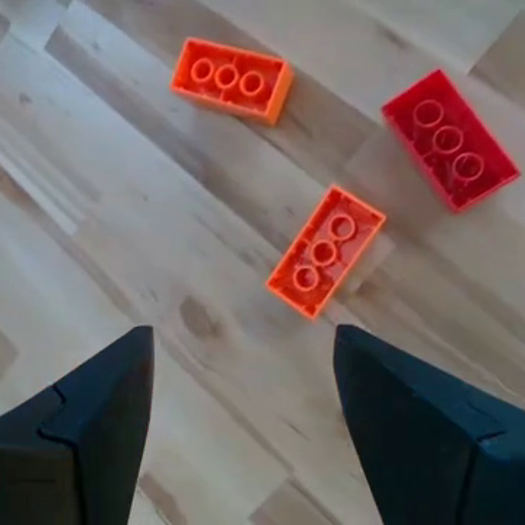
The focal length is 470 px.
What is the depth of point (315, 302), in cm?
24.9
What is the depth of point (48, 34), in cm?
34.5
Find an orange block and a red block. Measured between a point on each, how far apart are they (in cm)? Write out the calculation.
Orange block: pixel (235, 79), depth ~ 26.7 cm
Red block: pixel (465, 165), depth ~ 22.4 cm
Offset in the image plane ~ 12.1 cm
Depth offset = 26.7 - 22.4 = 4.3 cm
Total distance = sqrt(offset in the image plane**2 + depth offset**2) = sqrt(12.1**2 + 4.3**2) = 12.8 cm
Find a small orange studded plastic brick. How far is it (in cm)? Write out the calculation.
Pixel: (336, 238)
Edge pixels: (290, 304), (360, 200)
Apparent size = sqrt((360 - 290)**2 + (304 - 200)**2) = 125 px
Physical size ~ 6.5 cm
Depth = focal length * physical size / apparent size = 470 * 6.5 / 125 = 24.4 cm
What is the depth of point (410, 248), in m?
0.250
